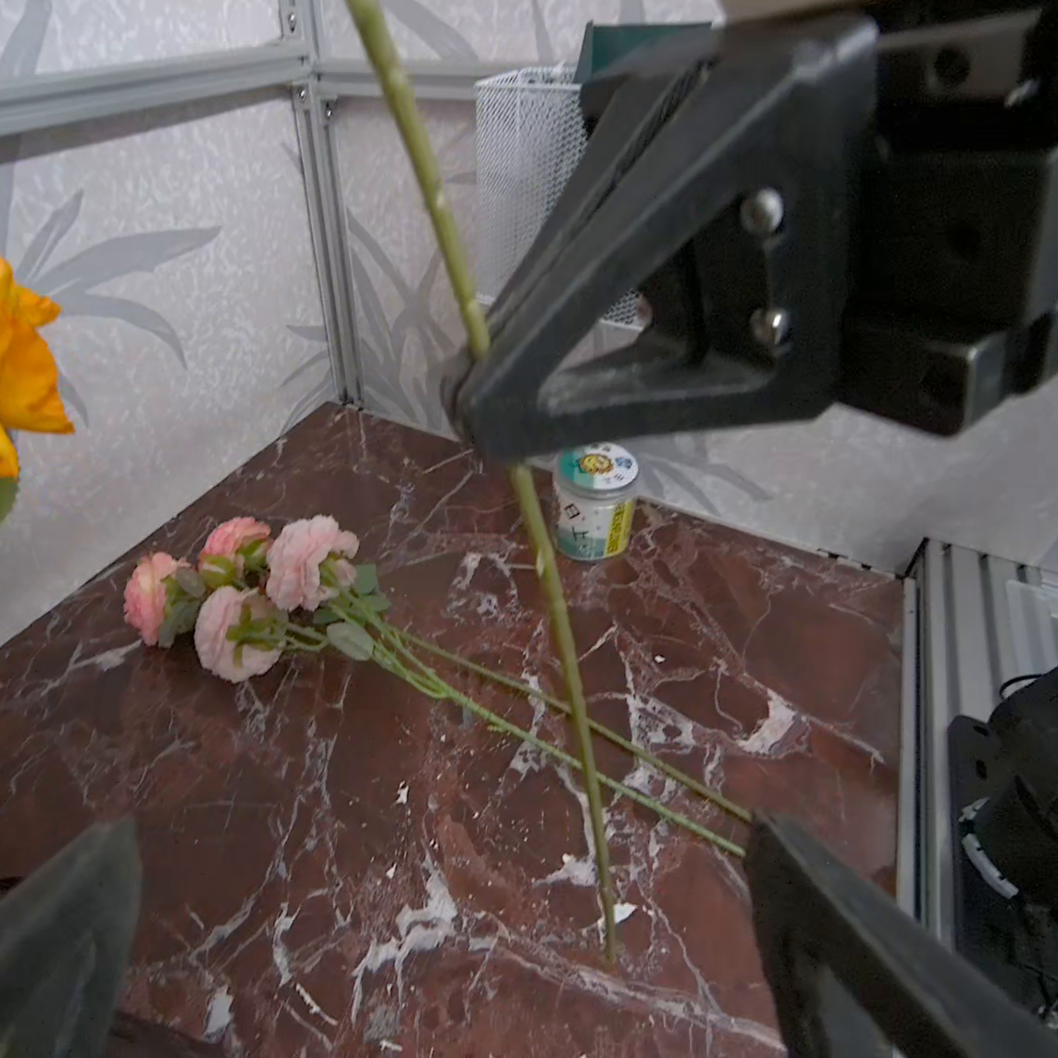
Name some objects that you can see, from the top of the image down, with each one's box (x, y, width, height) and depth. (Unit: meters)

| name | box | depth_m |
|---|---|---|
| pink flower | [266, 516, 93, 95] | 0.493 |
| pink flower | [200, 517, 70, 40] | 0.589 |
| pink flower | [124, 553, 64, 93] | 0.538 |
| pink flower | [194, 587, 86, 96] | 0.522 |

